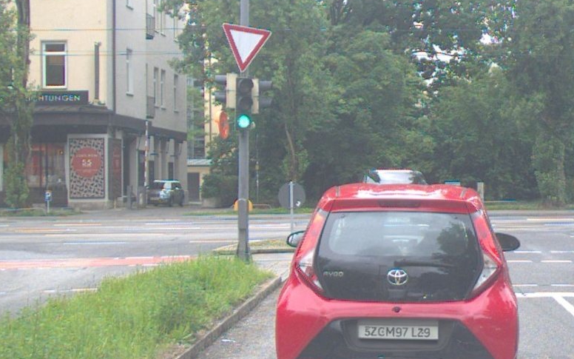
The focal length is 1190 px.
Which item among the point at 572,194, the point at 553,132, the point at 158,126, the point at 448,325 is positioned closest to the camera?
the point at 448,325

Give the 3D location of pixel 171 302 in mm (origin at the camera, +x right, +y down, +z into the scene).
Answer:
(-990, 1015, 10587)

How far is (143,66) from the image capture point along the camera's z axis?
6628 cm

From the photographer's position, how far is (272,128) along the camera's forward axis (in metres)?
57.8

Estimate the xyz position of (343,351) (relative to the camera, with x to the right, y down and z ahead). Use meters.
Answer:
(0.36, 1.03, 7.52)

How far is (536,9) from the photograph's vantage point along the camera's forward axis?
4671cm

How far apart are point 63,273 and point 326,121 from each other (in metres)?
36.6

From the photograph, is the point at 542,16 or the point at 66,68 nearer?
the point at 542,16

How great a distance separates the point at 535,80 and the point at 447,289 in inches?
1736

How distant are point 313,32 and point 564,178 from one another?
1249 centimetres

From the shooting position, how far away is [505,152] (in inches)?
2250

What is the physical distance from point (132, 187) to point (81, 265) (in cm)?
3776

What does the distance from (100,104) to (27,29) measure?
696 centimetres

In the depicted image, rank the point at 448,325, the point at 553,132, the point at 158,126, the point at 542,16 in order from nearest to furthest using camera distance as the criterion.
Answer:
the point at 448,325, the point at 542,16, the point at 553,132, the point at 158,126

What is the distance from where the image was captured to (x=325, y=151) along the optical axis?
58038 millimetres

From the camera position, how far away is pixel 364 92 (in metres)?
57.9

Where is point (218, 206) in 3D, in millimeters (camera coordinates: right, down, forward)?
(-3352, 1269, 60231)

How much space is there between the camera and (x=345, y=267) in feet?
24.9

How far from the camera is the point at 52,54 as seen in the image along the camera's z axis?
60.2 metres

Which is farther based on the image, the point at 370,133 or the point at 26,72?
the point at 370,133

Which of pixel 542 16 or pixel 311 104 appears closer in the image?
pixel 542 16

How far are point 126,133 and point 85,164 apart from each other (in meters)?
3.72

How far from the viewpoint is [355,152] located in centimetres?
6097
